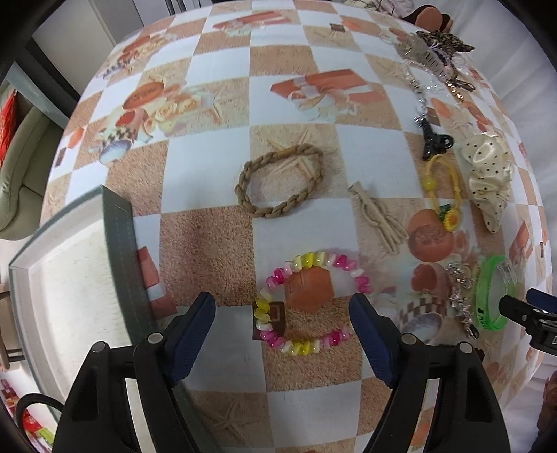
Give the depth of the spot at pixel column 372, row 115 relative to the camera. 0.154 m
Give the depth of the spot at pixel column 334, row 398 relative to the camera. 0.118 m
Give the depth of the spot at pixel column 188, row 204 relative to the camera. 0.137 m
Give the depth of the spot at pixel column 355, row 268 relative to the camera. 0.129 m
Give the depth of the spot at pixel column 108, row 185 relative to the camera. 0.138 m
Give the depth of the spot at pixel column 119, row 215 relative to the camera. 0.116 m
